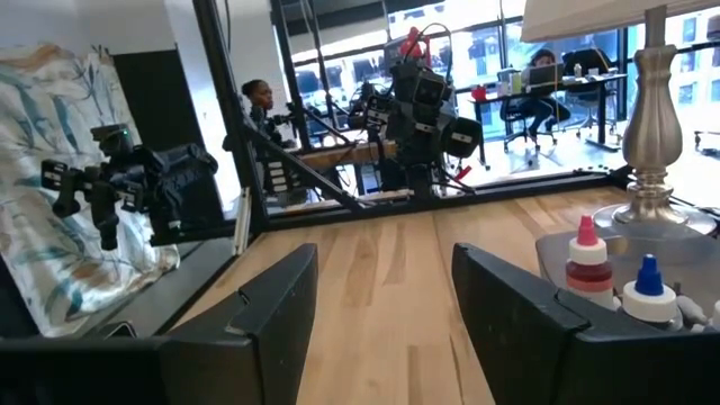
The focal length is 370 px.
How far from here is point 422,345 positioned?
1.214ft

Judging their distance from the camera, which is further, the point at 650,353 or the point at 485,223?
the point at 485,223

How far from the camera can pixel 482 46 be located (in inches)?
167.64

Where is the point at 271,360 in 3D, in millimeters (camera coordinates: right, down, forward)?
(-15, 28, 64)

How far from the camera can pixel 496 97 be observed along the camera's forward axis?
431.2 centimetres

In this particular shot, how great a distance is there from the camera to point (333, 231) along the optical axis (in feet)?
2.420

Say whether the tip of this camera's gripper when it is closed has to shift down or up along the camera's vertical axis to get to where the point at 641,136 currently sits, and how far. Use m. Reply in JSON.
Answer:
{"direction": "up", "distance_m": 0.096}

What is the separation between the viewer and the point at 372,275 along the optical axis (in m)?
0.531

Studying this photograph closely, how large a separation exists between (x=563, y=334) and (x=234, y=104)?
759 millimetres

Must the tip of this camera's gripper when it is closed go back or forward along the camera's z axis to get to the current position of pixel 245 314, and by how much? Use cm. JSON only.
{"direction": "back", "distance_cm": 4.5}

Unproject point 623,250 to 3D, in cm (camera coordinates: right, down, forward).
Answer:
(27.4, 5.2, 37.4)

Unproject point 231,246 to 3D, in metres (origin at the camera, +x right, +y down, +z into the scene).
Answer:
(-0.267, 0.098, 0.768)

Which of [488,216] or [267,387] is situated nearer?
[267,387]

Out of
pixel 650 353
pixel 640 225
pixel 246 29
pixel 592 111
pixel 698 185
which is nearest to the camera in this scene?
pixel 650 353

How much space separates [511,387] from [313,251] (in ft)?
0.186

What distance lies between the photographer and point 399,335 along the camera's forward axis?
15.42 inches

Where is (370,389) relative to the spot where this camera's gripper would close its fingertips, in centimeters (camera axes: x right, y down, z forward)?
(0.1, 15.2, 21.8)

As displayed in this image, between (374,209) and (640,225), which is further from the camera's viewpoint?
(374,209)

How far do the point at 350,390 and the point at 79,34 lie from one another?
103.05 inches

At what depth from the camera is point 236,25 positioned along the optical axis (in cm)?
356.1

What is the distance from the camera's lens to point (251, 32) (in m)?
3.550

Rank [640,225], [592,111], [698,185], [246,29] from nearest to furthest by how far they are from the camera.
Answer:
[640,225], [698,185], [246,29], [592,111]

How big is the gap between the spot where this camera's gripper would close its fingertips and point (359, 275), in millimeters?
440

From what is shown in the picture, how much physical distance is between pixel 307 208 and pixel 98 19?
7.447ft

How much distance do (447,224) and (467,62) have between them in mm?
4189

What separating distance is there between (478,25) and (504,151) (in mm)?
1495

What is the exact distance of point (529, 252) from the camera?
20.10 inches
